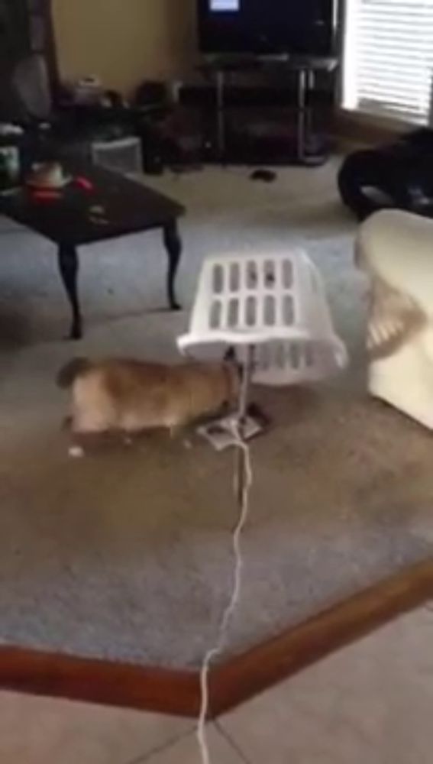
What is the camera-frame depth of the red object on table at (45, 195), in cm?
352.5
